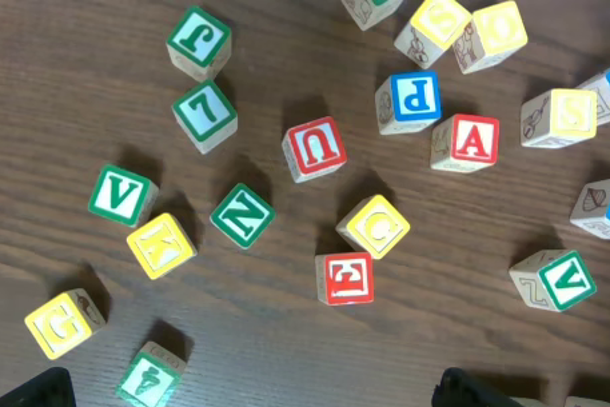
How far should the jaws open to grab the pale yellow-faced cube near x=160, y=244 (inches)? 1.2 in
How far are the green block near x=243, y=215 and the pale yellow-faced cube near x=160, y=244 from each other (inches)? 2.1 in
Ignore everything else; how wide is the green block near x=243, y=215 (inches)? 1.2 in
